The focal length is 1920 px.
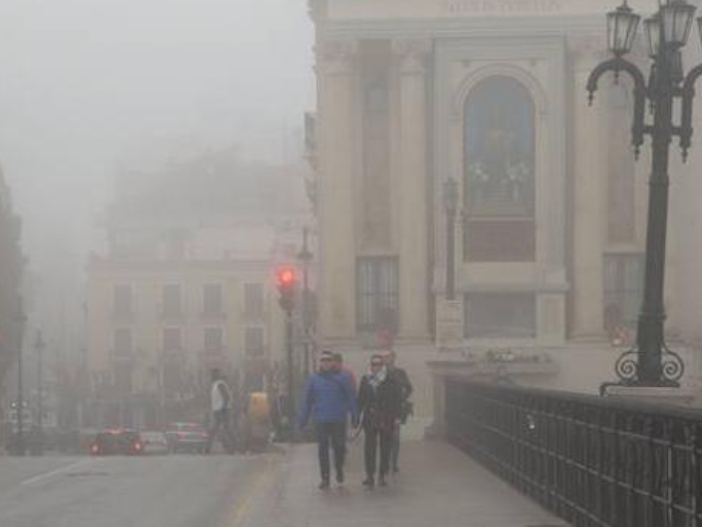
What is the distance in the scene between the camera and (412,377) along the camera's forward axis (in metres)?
53.0

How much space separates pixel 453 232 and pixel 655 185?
1239 inches

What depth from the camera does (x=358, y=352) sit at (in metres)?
54.1

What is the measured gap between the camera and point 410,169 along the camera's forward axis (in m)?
55.2

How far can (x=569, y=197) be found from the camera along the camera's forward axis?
2190 inches

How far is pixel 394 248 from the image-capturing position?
5579cm

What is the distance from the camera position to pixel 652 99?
21.4 meters

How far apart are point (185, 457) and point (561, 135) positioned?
23.4 m

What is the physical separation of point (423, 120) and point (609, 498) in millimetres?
39357

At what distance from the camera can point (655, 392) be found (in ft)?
68.1

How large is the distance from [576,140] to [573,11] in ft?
12.1

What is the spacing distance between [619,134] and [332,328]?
10.1 m

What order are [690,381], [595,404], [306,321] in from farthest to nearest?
[306,321]
[690,381]
[595,404]

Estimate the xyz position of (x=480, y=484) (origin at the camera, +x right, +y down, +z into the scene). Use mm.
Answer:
(1691, 2898, 25219)

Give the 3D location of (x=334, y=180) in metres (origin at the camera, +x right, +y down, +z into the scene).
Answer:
(-0.49, -2.39, 55.27)

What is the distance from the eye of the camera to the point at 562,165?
5531 centimetres

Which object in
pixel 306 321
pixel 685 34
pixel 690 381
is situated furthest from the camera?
pixel 306 321

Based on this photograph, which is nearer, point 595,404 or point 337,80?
point 595,404

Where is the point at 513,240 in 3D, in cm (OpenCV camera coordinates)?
(470, -67, 5553)

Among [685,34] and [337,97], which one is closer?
[685,34]

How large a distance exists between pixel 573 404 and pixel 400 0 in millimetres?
37730

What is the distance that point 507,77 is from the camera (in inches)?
2173
